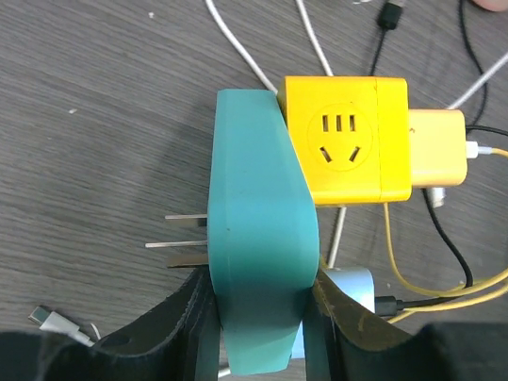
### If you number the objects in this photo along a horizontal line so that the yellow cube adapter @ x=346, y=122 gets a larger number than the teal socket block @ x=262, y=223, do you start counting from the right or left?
left

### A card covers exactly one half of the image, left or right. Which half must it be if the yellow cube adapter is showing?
left

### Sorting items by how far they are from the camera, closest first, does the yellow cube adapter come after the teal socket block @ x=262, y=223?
yes

